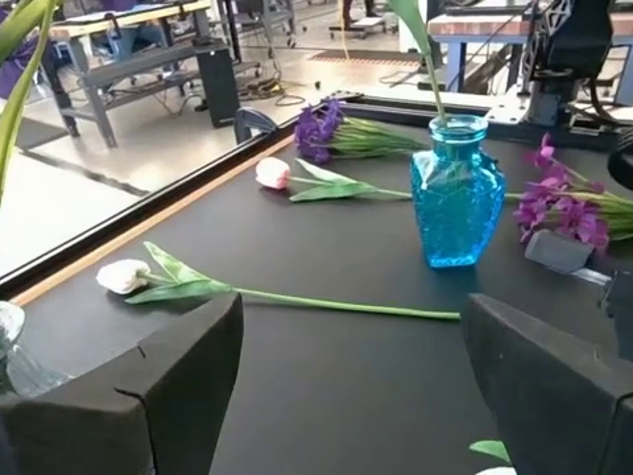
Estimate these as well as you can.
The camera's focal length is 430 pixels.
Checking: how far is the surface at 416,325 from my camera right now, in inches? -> Approximately 13.3 in.
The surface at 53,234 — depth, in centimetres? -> 243.3 cm, roughly.
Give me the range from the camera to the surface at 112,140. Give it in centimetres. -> Estimated at 352.2 cm.
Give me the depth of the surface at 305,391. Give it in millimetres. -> 299 mm, roughly.
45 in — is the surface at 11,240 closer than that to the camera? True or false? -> False.
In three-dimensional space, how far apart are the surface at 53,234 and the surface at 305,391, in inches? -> The distance is about 102.6 in.
